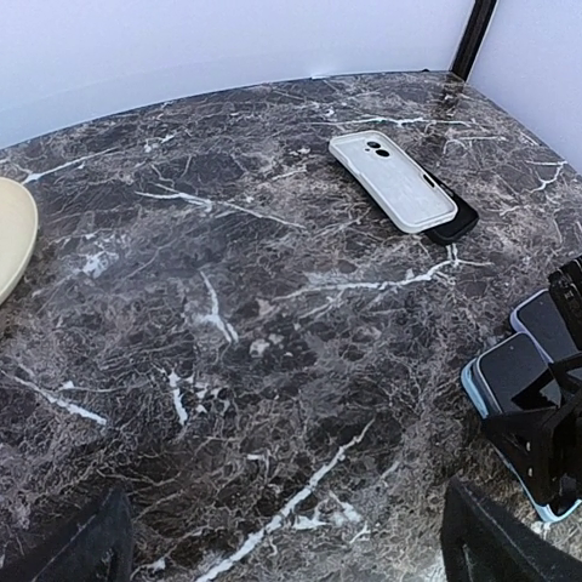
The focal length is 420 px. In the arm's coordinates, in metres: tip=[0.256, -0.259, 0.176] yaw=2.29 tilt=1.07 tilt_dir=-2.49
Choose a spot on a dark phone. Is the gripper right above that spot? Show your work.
Dark phone: pixel (451, 230)
Spot straight below the gripper: (252, 544)
Offset right in the picture: about 0.190 m
Offset up in the picture: about 0.273 m
Picture right, in the arm's axes = (cos(yaw), sin(yaw)) = (cos(2.29), sin(2.29)) = (-0.659, 0.752)
Picture up, in the arm's axes = (-sin(yaw), cos(yaw)) = (-0.752, -0.659)
Move = offset right * picture right + offset up * picture up = 0.190 * (-0.659, 0.752) + 0.273 * (-0.752, -0.659) = (-0.331, -0.037) m
Goal = tip + move = (0.256, -0.259) + (-0.331, -0.037) = (-0.075, -0.296) m
Length of the move = sqrt((-0.331)^2 + (-0.037)^2) = 0.333 m
Lined up (within 0.02 m)? 0.333 >= 0.02, so no
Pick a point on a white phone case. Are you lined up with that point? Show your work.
White phone case: pixel (414, 200)
Spot straight below the gripper: (252, 544)
Offset right in the picture: about 0.149 m
Offset up in the picture: about 0.298 m
Picture right, in the arm's axes = (cos(yaw), sin(yaw)) = (cos(2.29), sin(2.29)) = (-0.659, 0.752)
Picture up, in the arm's axes = (-sin(yaw), cos(yaw)) = (-0.752, -0.659)
Move = offset right * picture right + offset up * picture up = 0.149 * (-0.659, 0.752) + 0.298 * (-0.752, -0.659) = (-0.322, -0.084) m
Goal = tip + move = (0.256, -0.259) + (-0.322, -0.084) = (-0.066, -0.343) m
Length of the move = sqrt((-0.322)^2 + (-0.084)^2) = 0.333 m
Lined up (within 0.02 m)? 0.333 >= 0.02, so no
